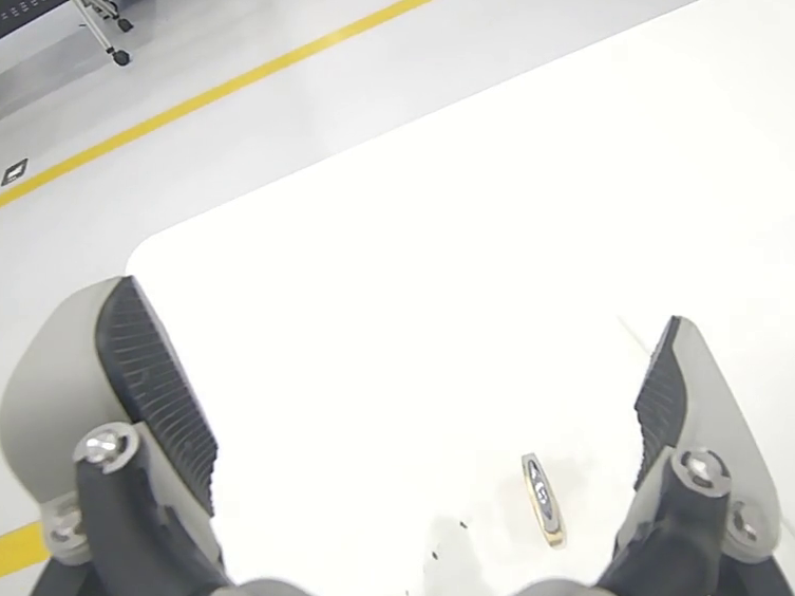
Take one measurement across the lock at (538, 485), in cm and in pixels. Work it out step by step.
True size ≈ 5.2 cm
Opposite edges: (528, 453), (559, 546)
Size in the image = √((559 − 528)² + (546 − 453)²) = 98 px
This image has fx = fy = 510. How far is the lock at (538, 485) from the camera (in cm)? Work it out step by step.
Distance from the camera = focal length × true size ÷ size in the image = 510 × 5.2 ÷ 98 = 27.1 cm
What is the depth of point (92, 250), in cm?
165.3
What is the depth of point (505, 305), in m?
0.360
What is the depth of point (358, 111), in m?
1.615
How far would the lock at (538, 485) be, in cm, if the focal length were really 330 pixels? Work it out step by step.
Distance from the camera = focal length × true size ÷ size in the image = 330 × 5.2 ÷ 98 = 17.5 cm
